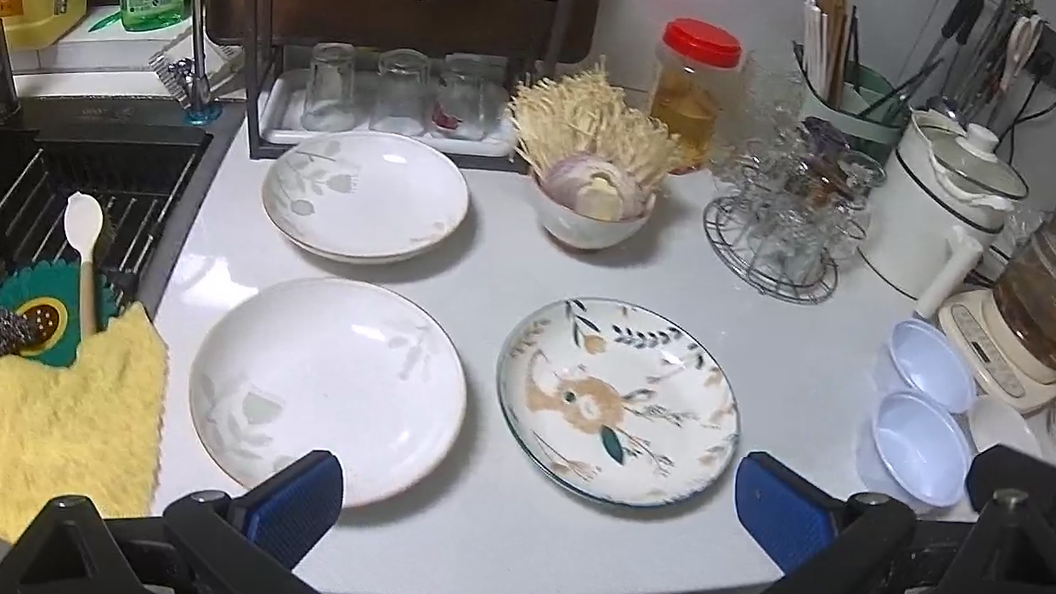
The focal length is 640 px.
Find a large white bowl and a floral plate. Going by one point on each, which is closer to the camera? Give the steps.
Large white bowl: pixel (360, 197), depth ≈ 57.8 cm
Floral plate: pixel (610, 396), depth ≈ 48.2 cm
Comparison: 48.2 < 57.8
Closer: floral plate
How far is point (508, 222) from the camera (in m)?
0.61
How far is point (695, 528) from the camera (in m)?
0.43
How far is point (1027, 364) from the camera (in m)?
0.59
